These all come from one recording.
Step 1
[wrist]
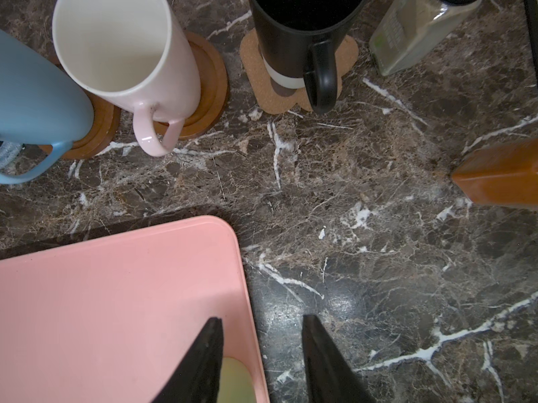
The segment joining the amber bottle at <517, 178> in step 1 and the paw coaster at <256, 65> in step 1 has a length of 25.2 centimetres.
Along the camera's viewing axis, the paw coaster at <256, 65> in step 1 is 24.7 centimetres out.
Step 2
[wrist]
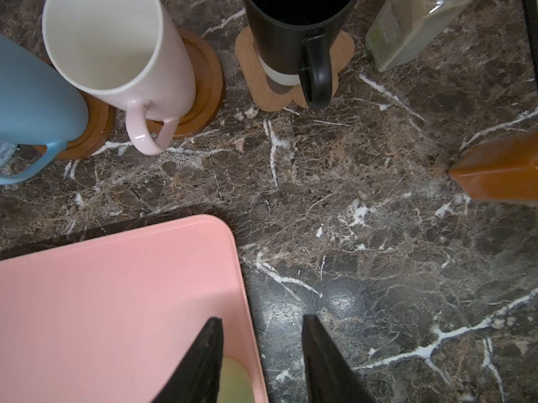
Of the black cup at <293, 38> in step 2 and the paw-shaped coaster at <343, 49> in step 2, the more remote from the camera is the paw-shaped coaster.
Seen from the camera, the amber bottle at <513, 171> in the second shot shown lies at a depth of 18.5 centimetres.
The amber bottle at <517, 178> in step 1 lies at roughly 18.7 centimetres from the camera.
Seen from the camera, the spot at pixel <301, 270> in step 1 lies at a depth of 25.9 centimetres.
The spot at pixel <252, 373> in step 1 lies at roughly 25.9 centimetres from the camera.
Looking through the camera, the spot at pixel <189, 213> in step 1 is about 26.0 centimetres away.
